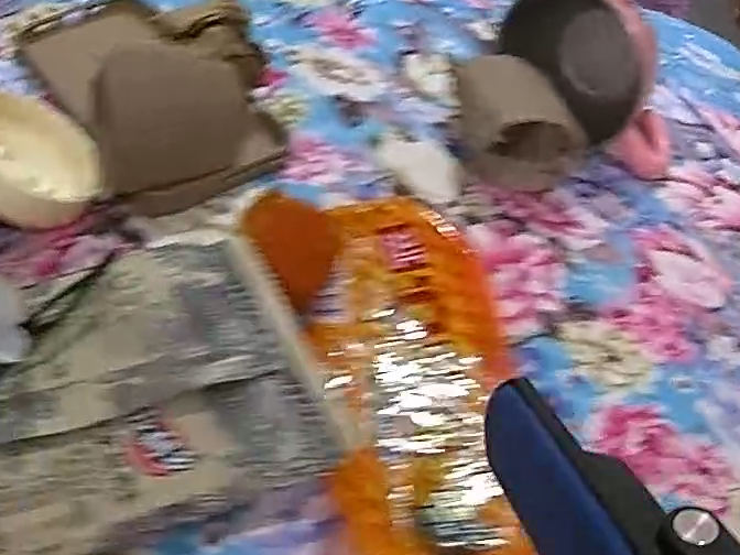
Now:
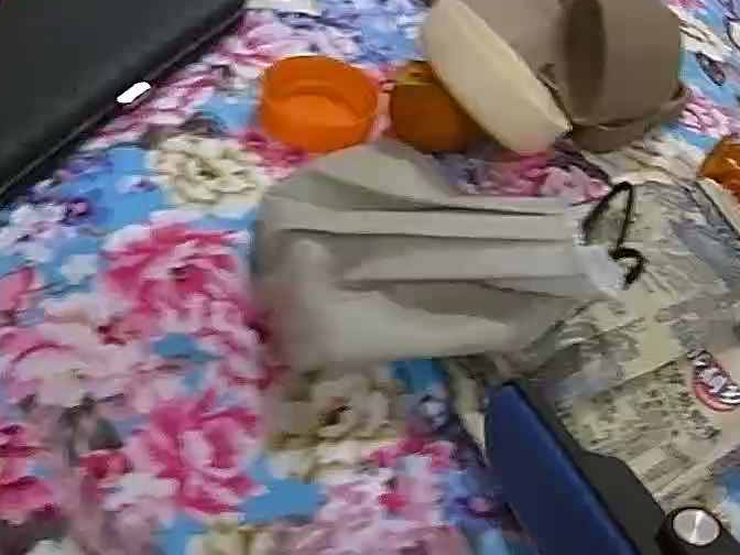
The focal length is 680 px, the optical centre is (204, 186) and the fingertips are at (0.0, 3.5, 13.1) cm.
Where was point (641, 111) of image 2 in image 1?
[197, 171]
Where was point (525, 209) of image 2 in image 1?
out of view
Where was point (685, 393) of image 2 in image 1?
[115, 454]
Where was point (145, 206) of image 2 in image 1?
out of view
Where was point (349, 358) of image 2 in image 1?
out of view
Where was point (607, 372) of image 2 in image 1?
[15, 428]
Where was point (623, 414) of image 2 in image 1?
[33, 467]
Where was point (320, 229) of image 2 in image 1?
out of view
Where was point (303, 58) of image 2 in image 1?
out of view
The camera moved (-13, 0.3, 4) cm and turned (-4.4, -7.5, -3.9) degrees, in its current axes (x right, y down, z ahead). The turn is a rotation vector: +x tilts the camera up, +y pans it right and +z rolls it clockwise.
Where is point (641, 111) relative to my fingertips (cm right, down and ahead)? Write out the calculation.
Match in image 1: (197, 171)
Lens distortion: too large to triangulate
Estimated depth ≈ 21.1 cm
Right of the camera ≈ 16.0 cm
Down from the camera ≈ -2.7 cm
Offset = (right, down, depth) - fingertips = (16.0, -2.7, 21.1) - (0.0, 3.5, 13.1) = (16.0, -6.2, 8.0) cm
Between the fingers? no
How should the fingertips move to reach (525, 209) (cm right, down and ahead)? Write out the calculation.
Match in image 1: out of view, so can't triangulate
Estimated depth ≈ 15.3 cm
Right of the camera ≈ 7.8 cm
Down from the camera ≈ 0.6 cm
Offset = (right, down, depth) - fingertips = (7.8, 0.6, 15.3) - (0.0, 3.5, 13.1) = (7.8, -2.9, 2.2) cm
Between the fingers? no
